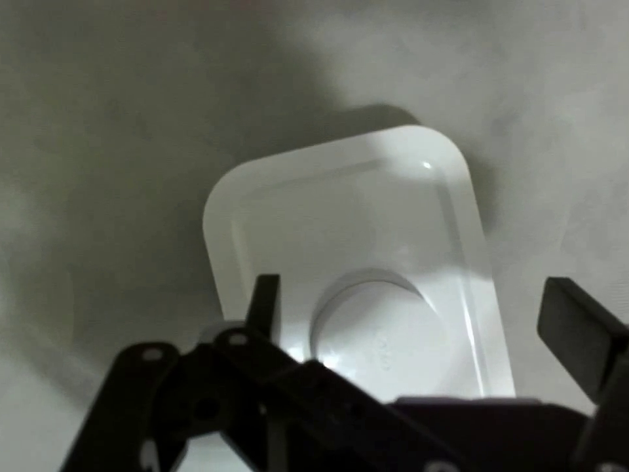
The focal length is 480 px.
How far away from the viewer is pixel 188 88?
201 mm

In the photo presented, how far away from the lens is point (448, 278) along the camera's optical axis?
19.3 centimetres

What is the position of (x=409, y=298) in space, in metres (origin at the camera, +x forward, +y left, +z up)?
(0.186, -0.037, -0.024)

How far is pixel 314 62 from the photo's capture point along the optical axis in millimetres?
208

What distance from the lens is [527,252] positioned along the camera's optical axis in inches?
9.09

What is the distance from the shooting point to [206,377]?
111 millimetres

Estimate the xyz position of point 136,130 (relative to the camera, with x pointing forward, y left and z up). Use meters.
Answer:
(0.199, 0.073, 0.043)

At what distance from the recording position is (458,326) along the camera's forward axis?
0.637 ft

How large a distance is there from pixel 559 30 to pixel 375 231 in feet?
0.45

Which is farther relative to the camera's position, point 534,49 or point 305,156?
point 534,49

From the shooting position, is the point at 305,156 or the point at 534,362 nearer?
the point at 305,156

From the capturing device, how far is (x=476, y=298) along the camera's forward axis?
19.5cm

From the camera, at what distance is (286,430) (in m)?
0.09

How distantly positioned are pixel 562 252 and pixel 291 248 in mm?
137

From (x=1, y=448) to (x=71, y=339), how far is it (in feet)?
0.17

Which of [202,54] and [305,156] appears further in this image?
[202,54]

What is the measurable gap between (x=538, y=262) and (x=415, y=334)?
8.7 centimetres
